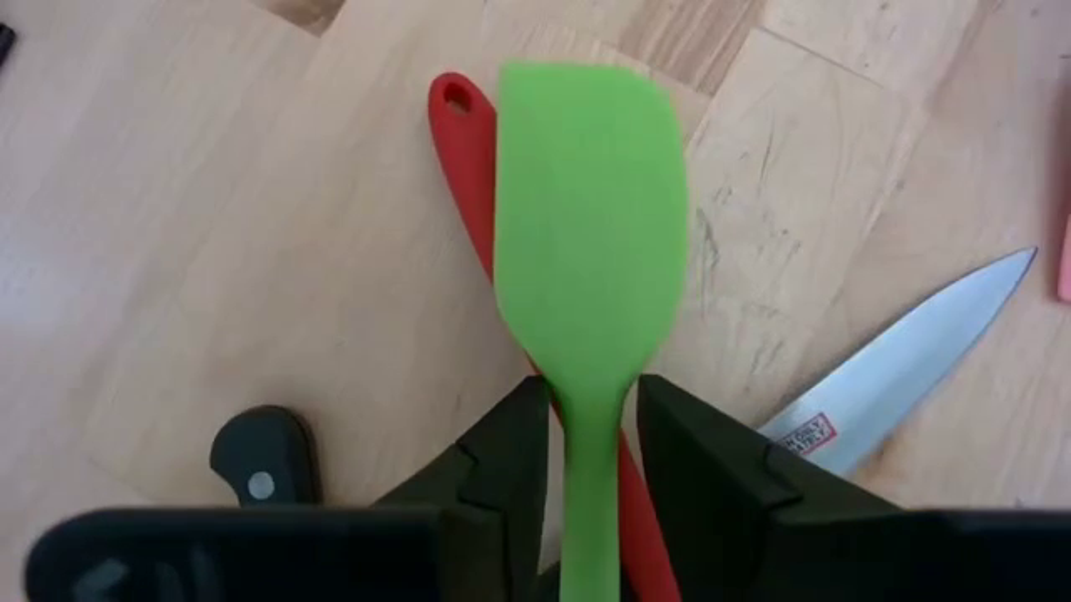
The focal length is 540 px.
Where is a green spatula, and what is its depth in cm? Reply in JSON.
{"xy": [586, 236], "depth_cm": 10.4}
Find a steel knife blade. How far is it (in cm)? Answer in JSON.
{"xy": [904, 358], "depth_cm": 12.2}
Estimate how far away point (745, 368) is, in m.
0.125
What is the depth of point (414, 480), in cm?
6.4
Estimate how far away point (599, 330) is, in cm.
10.3
